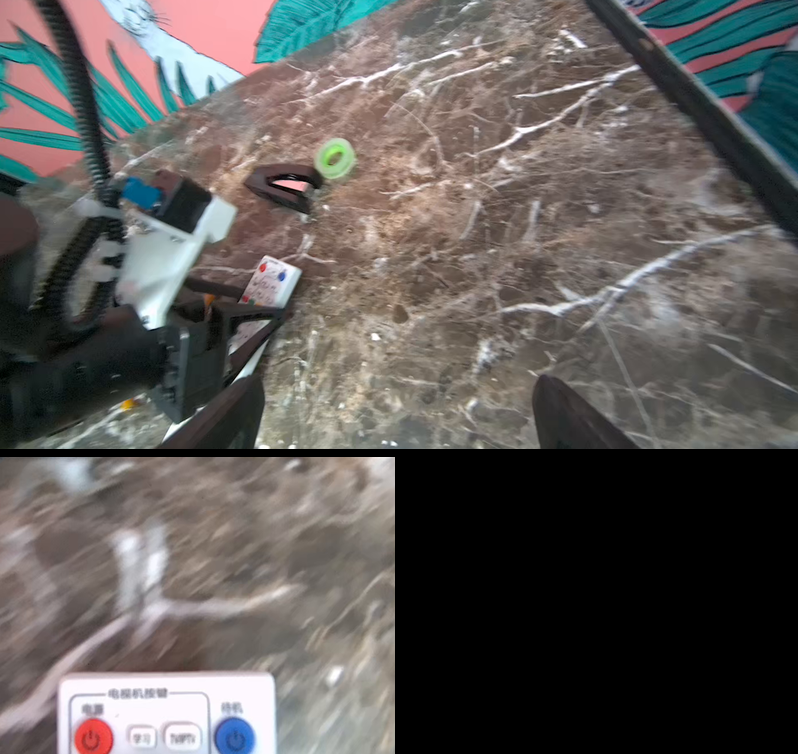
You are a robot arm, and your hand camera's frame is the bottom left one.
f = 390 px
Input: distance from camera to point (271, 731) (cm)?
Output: 8.3 centimeters
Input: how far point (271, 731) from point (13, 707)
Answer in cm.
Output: 7.7 centimeters
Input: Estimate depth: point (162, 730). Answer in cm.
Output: 8.1 centimeters
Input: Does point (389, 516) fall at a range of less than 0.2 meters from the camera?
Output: Yes
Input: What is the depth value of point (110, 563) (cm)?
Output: 11.9 centimeters
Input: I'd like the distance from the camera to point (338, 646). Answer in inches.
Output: 4.8 inches
